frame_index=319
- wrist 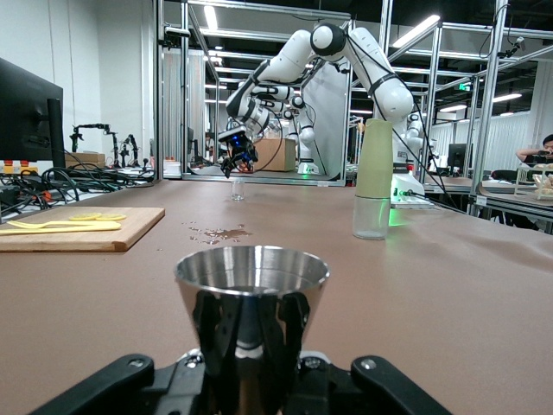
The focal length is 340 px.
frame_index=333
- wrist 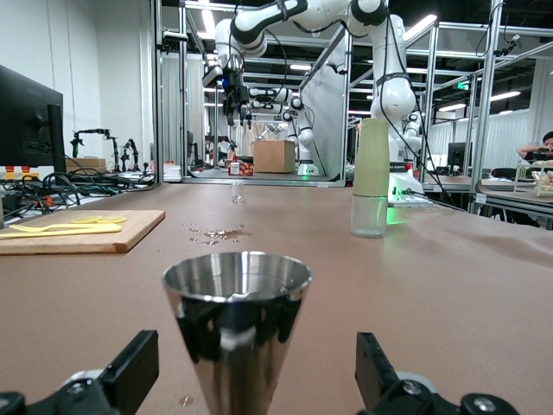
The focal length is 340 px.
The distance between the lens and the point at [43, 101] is 1.31 metres.
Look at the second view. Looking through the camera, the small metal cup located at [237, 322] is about 0.13 metres away.
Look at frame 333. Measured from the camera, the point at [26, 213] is 0.82 metres away.
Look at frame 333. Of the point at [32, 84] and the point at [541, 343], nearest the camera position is the point at [541, 343].
